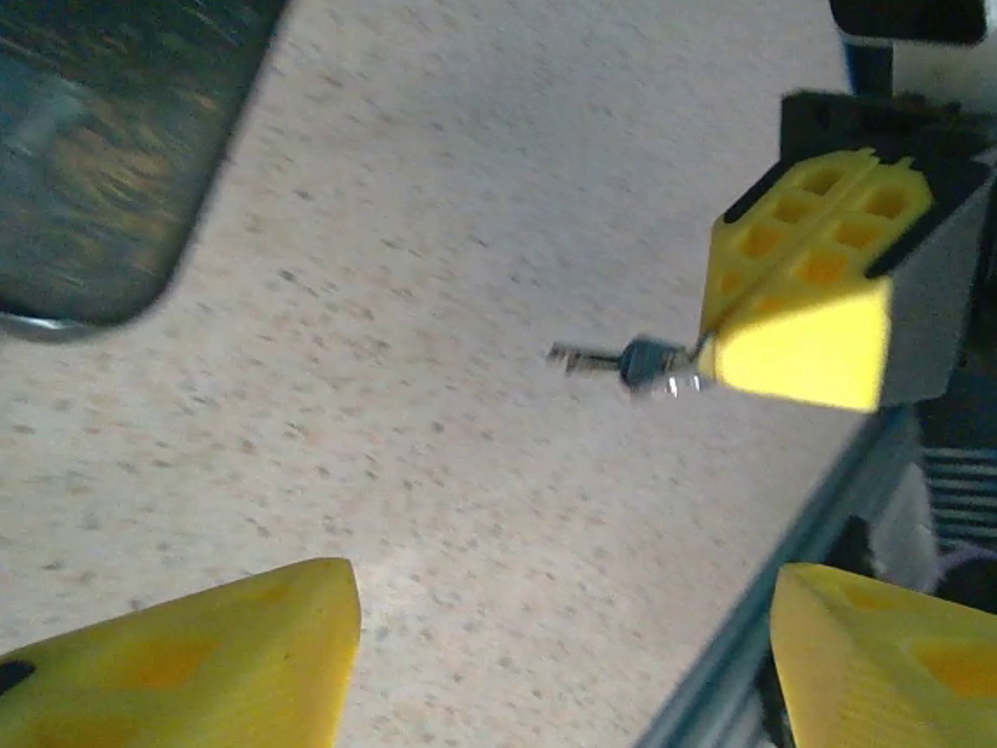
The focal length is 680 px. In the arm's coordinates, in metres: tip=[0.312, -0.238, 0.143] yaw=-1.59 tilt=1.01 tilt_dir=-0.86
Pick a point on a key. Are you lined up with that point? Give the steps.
Key: pixel (648, 361)
Going straight down, the gripper lands at: (189, 520)
Gap right in the picture ≈ 0.067 m
Gap up in the picture ≈ 0.041 m
Picture right, in the arm's axes = (cos(yaw), sin(yaw)) = (cos(-1.59), sin(-1.59)) = (-0.019, -1.000)
Picture up, in the arm's axes = (-sin(yaw), cos(yaw)) = (1.000, -0.019)
Move = gap right × picture right + gap up × picture up = 0.067 × (-0.019, -1.000) + 0.041 × (1.000, -0.019) = (0.040, -0.068) m
Target = tip + move = (0.312, -0.238) + (0.040, -0.068) = (0.352, -0.306) m
Distance to move = √(0.040² + (-0.068)²) = 0.079 m
Lined up (within 0.02 m)? 0.079 ≥ 0.02, so no
